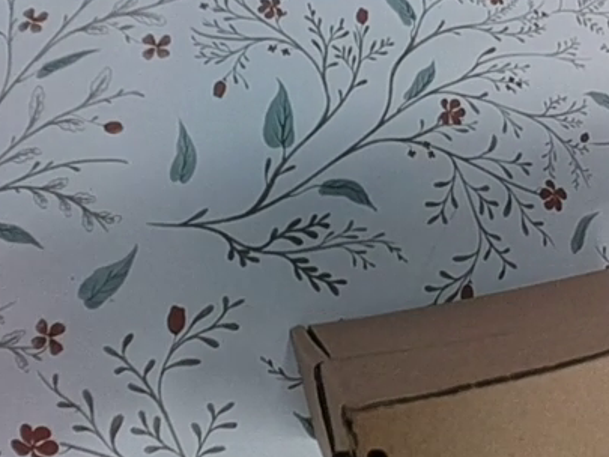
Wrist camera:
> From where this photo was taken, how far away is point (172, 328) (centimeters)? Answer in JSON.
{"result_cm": 20.2}
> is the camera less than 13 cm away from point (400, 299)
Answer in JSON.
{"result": false}
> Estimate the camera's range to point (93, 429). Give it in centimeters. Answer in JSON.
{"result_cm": 18.8}
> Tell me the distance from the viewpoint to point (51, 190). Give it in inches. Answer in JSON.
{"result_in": 7.8}
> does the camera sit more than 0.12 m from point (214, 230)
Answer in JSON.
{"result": true}
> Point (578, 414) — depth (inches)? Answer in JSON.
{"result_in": 4.9}
